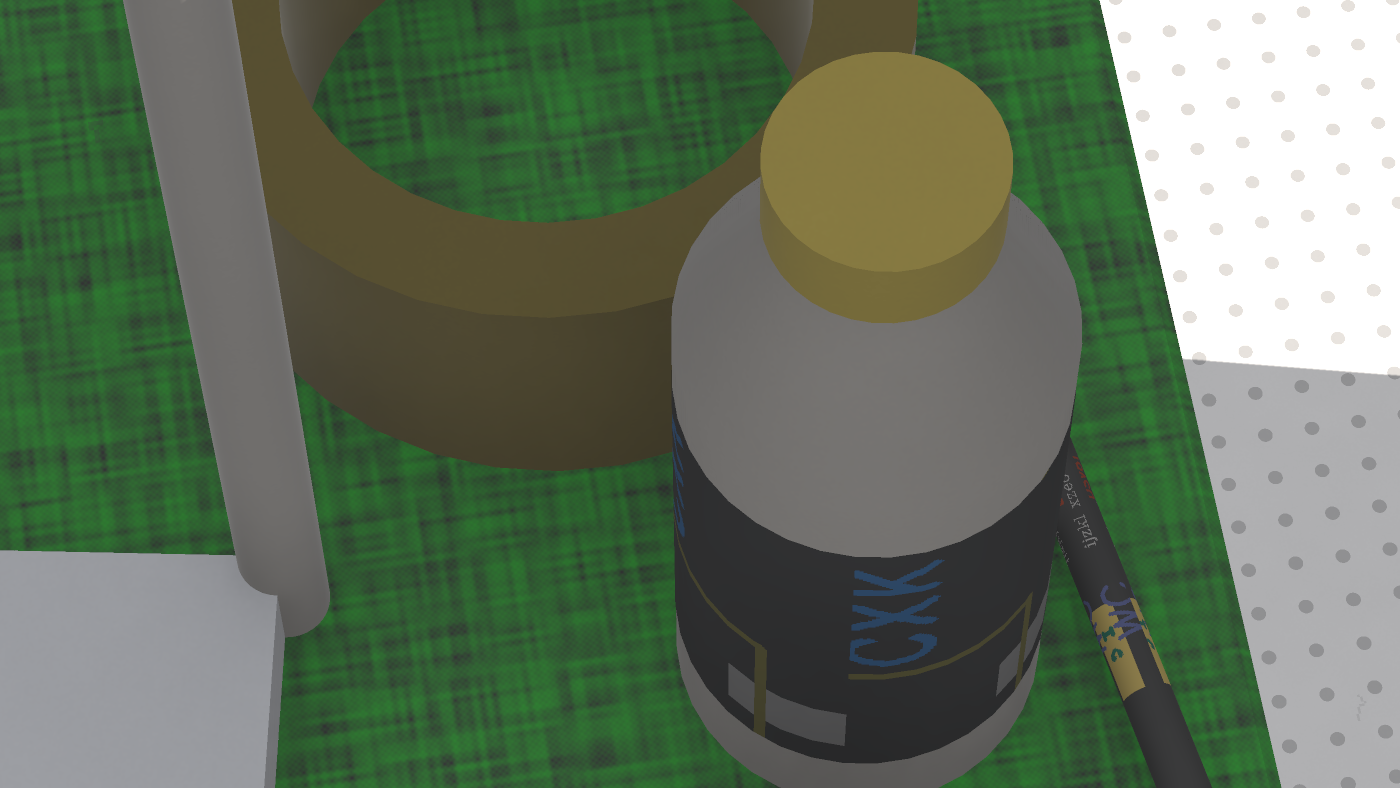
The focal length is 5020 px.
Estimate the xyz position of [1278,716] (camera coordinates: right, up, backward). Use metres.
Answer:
(0.169, -0.094, -1.469)

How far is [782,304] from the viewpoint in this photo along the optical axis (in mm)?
608

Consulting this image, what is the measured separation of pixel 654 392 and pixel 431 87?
0.074 m

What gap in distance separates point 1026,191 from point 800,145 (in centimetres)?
15.9

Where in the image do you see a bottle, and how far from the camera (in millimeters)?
(870,435), 613 millimeters

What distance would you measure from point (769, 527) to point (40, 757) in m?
0.121

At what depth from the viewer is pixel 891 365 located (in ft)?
1.989

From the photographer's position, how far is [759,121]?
0.756 metres

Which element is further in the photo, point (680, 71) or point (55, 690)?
point (680, 71)

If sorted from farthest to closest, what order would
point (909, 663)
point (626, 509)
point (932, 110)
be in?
point (626, 509)
point (909, 663)
point (932, 110)

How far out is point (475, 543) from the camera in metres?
0.724

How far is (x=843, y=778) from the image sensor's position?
0.698 m

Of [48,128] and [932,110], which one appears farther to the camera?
[48,128]

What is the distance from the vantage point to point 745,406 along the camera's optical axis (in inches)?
24.36

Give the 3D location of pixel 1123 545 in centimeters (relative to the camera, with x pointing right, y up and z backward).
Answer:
(6.1, -2.2, -72.4)

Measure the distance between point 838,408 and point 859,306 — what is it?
19 mm

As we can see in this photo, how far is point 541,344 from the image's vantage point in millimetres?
694

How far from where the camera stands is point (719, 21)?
30.07 inches
